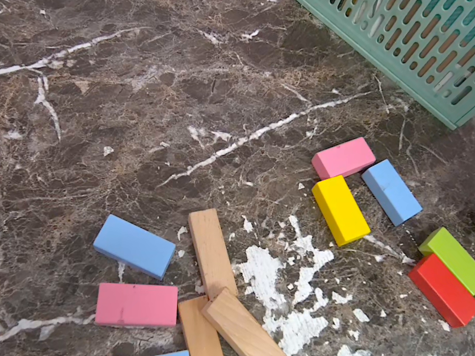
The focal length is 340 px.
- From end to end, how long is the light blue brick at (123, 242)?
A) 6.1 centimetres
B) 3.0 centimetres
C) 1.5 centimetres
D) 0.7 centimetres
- A
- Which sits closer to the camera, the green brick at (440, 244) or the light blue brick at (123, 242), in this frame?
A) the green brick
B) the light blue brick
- B
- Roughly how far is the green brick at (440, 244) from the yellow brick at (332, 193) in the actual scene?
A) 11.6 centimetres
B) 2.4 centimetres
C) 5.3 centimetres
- A
